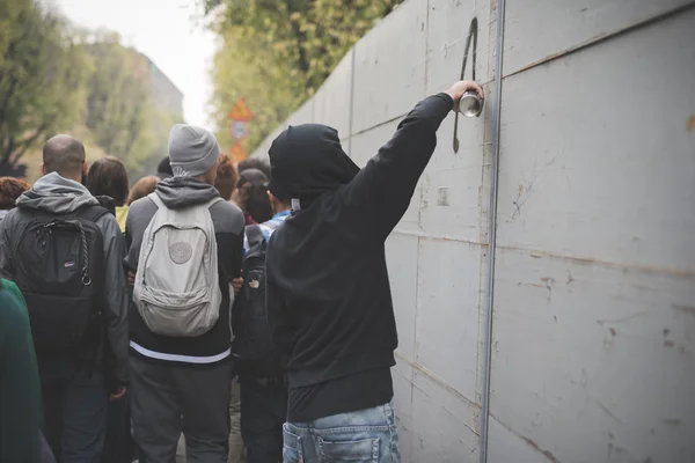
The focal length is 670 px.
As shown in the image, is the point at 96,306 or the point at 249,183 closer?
the point at 96,306

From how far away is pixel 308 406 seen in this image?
2.14 metres

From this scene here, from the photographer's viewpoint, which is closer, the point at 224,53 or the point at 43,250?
the point at 43,250

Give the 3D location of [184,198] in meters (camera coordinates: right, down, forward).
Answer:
(-0.76, -0.15, 3.09)

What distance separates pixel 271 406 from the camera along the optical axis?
345 centimetres

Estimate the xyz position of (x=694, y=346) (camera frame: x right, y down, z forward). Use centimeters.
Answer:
(72, 24, 138)

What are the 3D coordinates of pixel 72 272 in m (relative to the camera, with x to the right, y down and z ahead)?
(-1.31, 0.20, 3.18)

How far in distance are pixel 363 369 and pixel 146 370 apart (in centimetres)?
148

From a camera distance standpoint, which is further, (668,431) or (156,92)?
(156,92)

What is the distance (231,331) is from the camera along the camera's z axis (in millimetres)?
3277

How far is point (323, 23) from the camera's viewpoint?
35.7 ft

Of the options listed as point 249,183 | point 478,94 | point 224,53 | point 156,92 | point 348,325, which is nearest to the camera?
point 348,325

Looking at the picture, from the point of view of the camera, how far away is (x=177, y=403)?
10.6ft

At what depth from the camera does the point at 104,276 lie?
3.34 m

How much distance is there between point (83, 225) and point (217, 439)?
124 centimetres

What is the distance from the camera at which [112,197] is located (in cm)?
423

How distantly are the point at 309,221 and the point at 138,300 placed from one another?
123cm

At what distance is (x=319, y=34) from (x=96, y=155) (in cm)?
3786

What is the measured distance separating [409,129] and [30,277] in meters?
2.10

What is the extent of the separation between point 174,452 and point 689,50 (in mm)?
2877

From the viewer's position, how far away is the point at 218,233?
314 cm

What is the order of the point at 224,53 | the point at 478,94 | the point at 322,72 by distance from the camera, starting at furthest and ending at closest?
the point at 224,53 → the point at 322,72 → the point at 478,94

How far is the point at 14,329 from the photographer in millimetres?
1472
